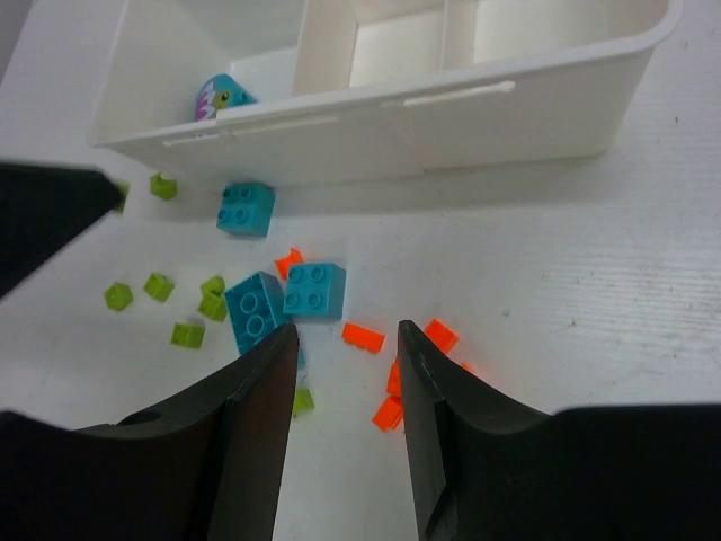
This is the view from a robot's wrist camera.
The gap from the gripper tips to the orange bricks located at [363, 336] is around 11.2 centimeters.
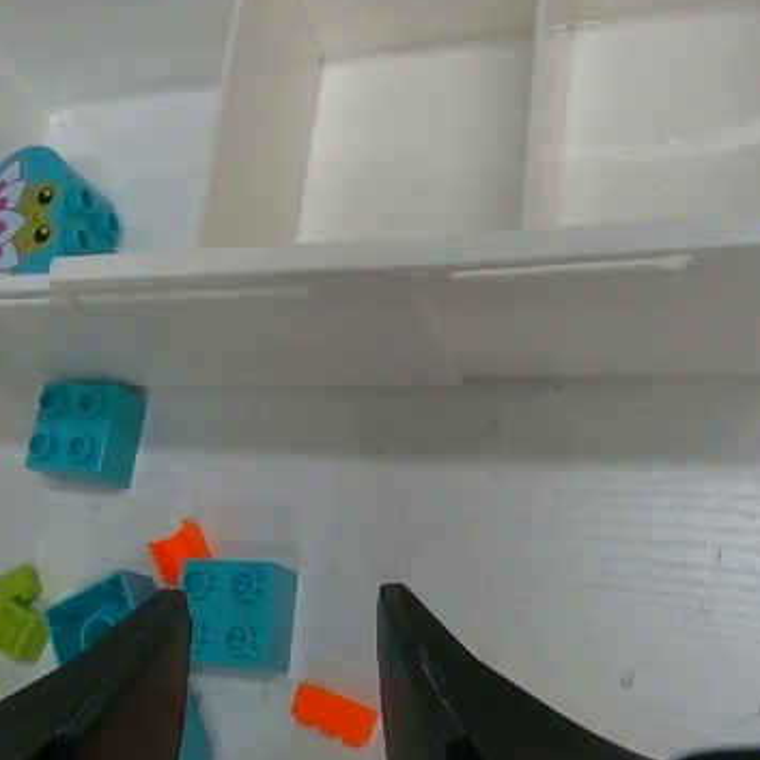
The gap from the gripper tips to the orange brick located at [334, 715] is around 10.8 centimeters.
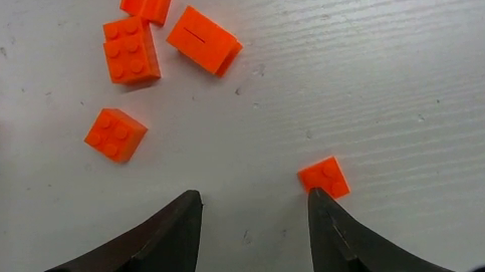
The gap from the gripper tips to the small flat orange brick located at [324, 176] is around 3.1 centimeters.
